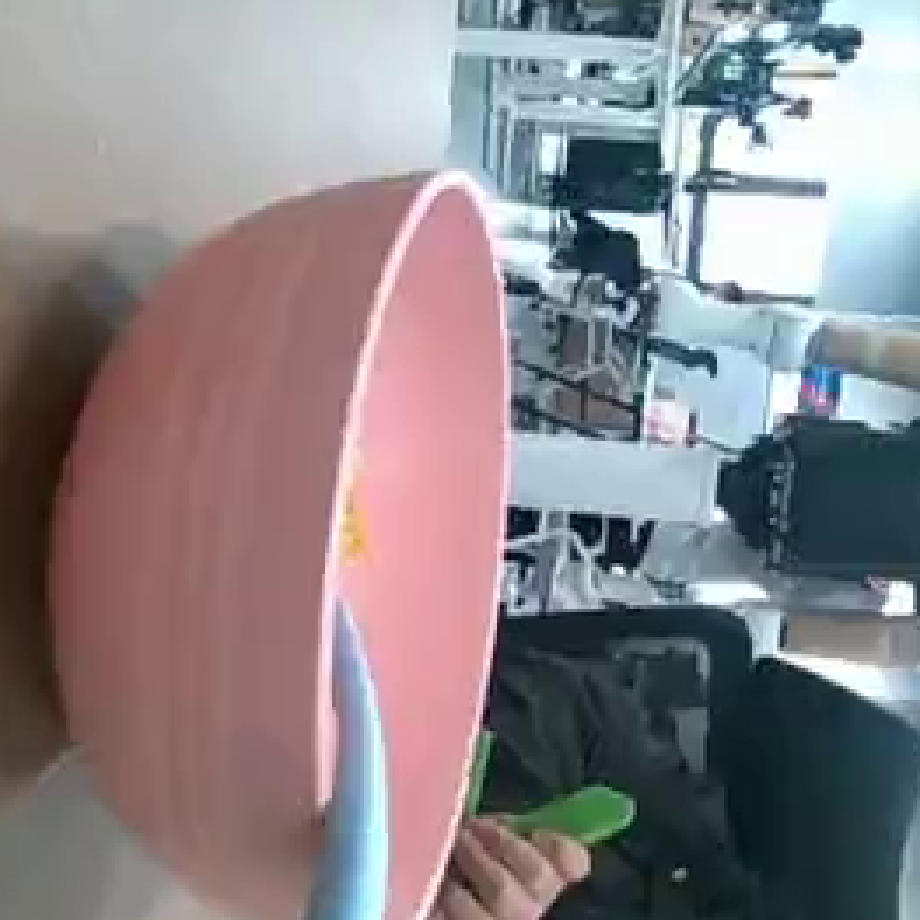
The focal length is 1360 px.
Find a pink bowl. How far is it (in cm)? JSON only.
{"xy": [316, 351], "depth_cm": 17.5}
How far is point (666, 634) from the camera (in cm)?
132.4
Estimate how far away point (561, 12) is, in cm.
619.9
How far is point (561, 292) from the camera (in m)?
2.177
